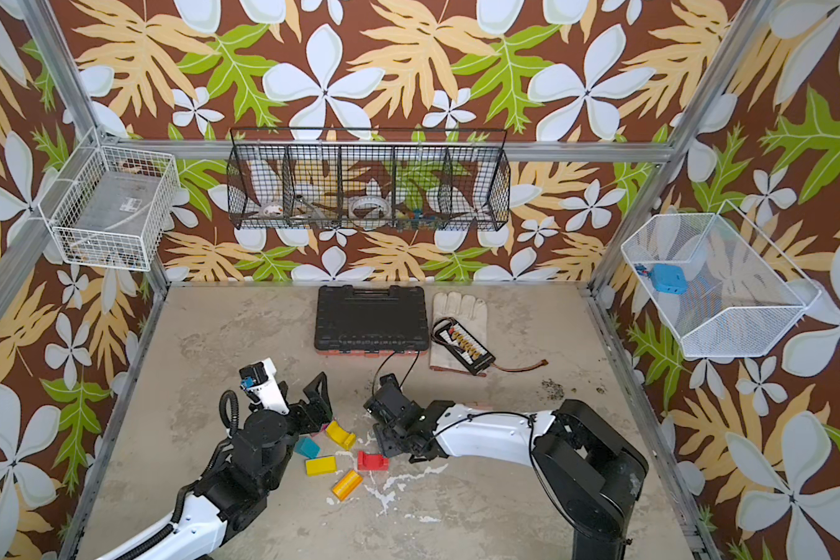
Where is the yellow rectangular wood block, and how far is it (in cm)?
(327, 465), 90.6 cm
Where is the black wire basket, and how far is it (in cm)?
(307, 179), 99.4 cm
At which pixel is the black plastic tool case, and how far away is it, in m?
(393, 318), 1.103 m
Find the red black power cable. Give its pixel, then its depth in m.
(544, 361), 1.068 m
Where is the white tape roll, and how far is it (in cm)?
(361, 206), 99.9 cm
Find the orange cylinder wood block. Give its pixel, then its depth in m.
(345, 487), 0.876 m
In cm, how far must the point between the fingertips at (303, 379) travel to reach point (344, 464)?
22.6
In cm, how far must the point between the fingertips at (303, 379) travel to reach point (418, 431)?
22.7
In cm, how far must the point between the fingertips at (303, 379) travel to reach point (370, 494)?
27.2
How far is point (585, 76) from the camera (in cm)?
85.2
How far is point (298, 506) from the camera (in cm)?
86.4
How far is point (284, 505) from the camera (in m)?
0.86
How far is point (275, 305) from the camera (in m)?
1.19
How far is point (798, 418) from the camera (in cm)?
68.4
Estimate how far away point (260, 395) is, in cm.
68.6
